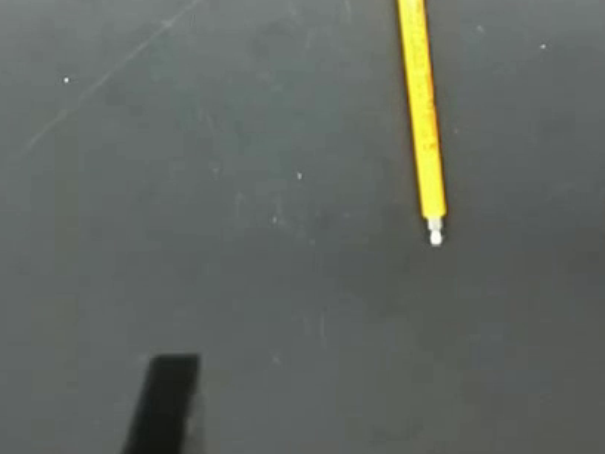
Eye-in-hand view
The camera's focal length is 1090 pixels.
distance camera the spot at (161,56) 380 mm
Say the depth of the spot at (469,272). 398 mm
Depth of the spot at (293,308) from the viewer? 408 mm
Quick one: depth of the spot at (508,190)? 386 mm
How much is the distance from the spot at (234,255) to the spot at (305,219)? 30 mm
what depth is the spot at (49,339) at 419 mm
What's the 3D distance the spot at (49,339) to the spot at (469,272)? 163 mm
